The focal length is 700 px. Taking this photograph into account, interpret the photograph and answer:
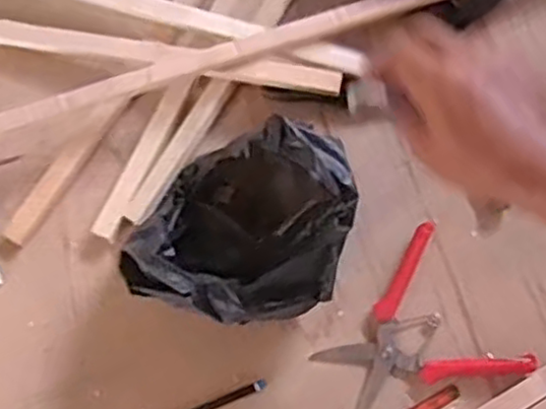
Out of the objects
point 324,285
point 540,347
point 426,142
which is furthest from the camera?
point 540,347

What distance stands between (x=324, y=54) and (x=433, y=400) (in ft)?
1.08

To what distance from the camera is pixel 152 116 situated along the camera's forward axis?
0.70 metres

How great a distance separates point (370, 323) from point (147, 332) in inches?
7.86

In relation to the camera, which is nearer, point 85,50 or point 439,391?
point 439,391

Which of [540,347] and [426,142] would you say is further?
[540,347]

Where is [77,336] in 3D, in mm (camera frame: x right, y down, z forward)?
(-174, 118, 650)

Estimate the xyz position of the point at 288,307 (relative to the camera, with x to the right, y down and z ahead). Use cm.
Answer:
(1.2, 8.0, 54.8)

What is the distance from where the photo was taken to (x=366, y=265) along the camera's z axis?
2.112ft

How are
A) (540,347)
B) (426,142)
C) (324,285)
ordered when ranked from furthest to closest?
(540,347) > (324,285) > (426,142)

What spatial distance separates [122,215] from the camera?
0.66 m

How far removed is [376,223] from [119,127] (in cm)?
26.2

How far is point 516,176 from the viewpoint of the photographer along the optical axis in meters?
0.41

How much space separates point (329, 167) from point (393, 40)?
216 millimetres

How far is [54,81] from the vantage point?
2.291ft

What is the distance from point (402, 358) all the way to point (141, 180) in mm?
289

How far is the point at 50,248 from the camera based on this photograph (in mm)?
667

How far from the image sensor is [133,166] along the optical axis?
66.9 centimetres

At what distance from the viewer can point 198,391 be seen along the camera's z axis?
24.70 inches

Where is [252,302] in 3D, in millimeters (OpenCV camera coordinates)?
(-15, 75, 537)

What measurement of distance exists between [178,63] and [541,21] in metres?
0.36

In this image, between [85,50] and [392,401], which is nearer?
[392,401]

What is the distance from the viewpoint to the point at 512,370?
0.59m
